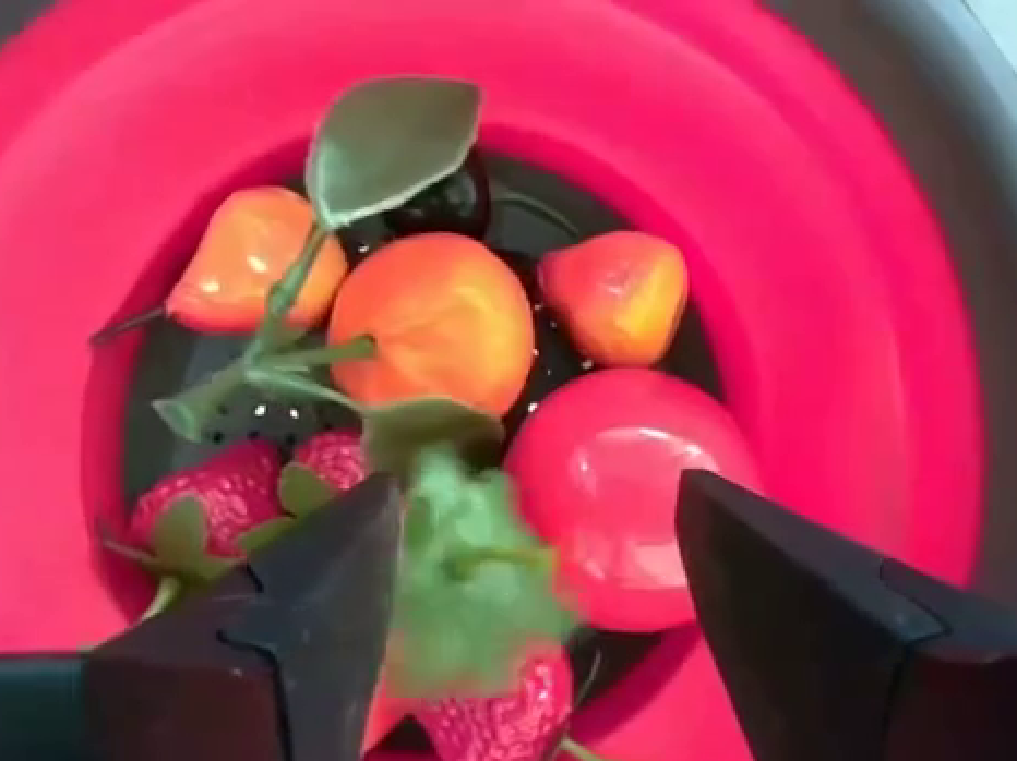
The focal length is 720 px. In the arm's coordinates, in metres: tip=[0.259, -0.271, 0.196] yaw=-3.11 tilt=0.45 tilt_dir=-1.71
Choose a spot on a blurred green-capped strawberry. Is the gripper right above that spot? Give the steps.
Blurred green-capped strawberry: at (489, 653)
Where the gripper would land: (527, 496)
Gap right in the picture ≈ -0.008 m
Gap up in the picture ≈ -0.028 m
Picture right, in the arm's axes = (cos(yaw), sin(yaw)) = (cos(-3.11), sin(-3.11)) = (-1.000, -0.032)
Picture up, in the arm's axes = (-sin(yaw), cos(yaw)) = (0.032, -1.000)
Move = gap right × picture right + gap up × picture up = -0.008 × (-1.000, -0.032) + (-0.028) × (0.032, -1.000) = (0.007, 0.028) m
Goal = tip + move = (0.259, -0.271) + (0.007, 0.028) = (0.266, -0.243) m
Distance to move = √(0.007² + 0.028²) = 0.029 m
Lined up (within 0.02 m)? 0.029 ≥ 0.02, so no
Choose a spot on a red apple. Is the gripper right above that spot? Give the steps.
Red apple: at (612, 485)
Where the gripper would land: (527, 496)
Gap right in the picture ≈ 0.015 m
Gap up in the picture ≈ 0.003 m
Picture right, in the arm's axes = (cos(yaw), sin(yaw)) = (cos(-3.11), sin(-3.11)) = (-1.000, -0.032)
Picture up, in the arm's axes = (-sin(yaw), cos(yaw)) = (0.032, -1.000)
Move = gap right × picture right + gap up × picture up = 0.015 × (-1.000, -0.032) + 0.003 × (0.032, -1.000) = (-0.015, -0.003) m
Goal = tip + move = (0.259, -0.271) + (-0.015, -0.003) = (0.244, -0.274) m
Distance to move = √((-0.015)² + (-0.003)²) = 0.015 m
Lined up (within 0.02 m)? 0.015 < 0.02, so yes
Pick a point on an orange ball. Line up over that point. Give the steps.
Orange ball: at (439, 321)
Where the gripper would land: (527, 496)
Gap right in the picture ≈ -0.018 m
Gap up in the picture ≈ 0.033 m
Picture right, in the arm's axes = (cos(yaw), sin(yaw)) = (cos(-3.11), sin(-3.11)) = (-1.000, -0.032)
Picture up, in the arm's axes = (-sin(yaw), cos(yaw)) = (0.032, -1.000)
Move = gap right × picture right + gap up × picture up = -0.018 × (-1.000, -0.032) + 0.033 × (0.032, -1.000) = (0.019, -0.032) m
Goal = tip + move = (0.259, -0.271) + (0.019, -0.032) = (0.278, -0.303) m
Distance to move = √(0.019² + (-0.032)²) = 0.037 m
Lined up before moving (within 0.02 m)? 0.037 ≥ 0.02, so no
